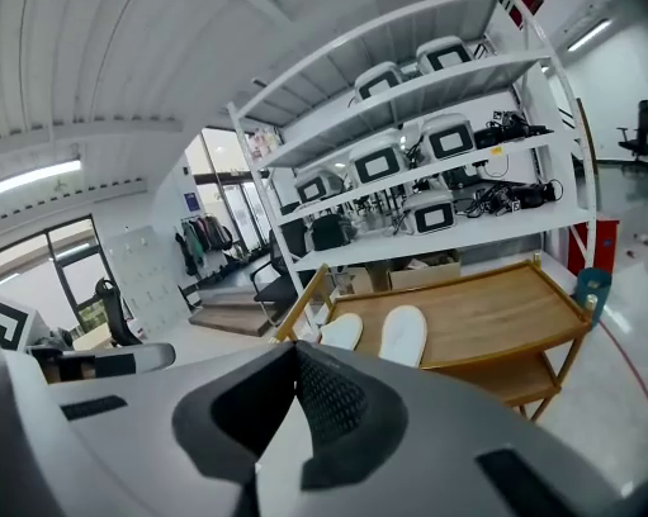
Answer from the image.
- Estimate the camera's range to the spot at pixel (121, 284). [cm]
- 197.4 cm
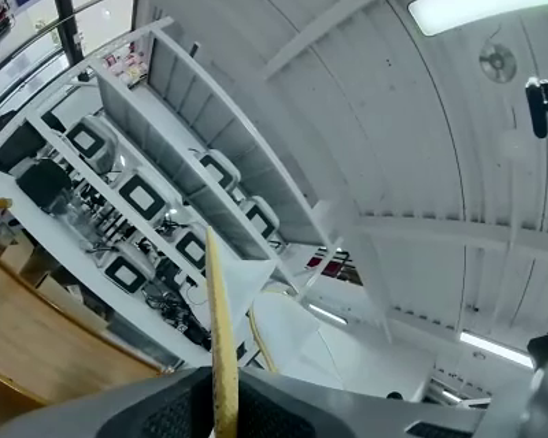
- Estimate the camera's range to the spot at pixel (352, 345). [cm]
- 438.0 cm
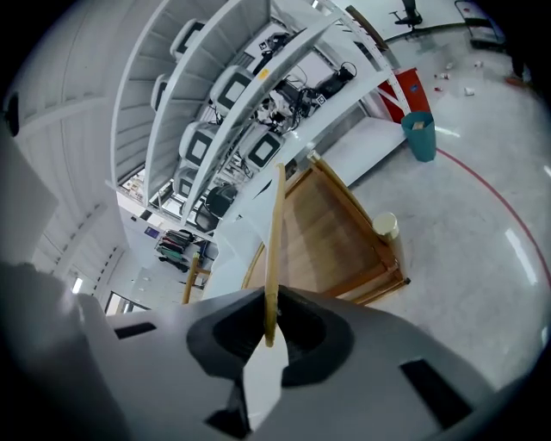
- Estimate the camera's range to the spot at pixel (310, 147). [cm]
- 117.8 cm
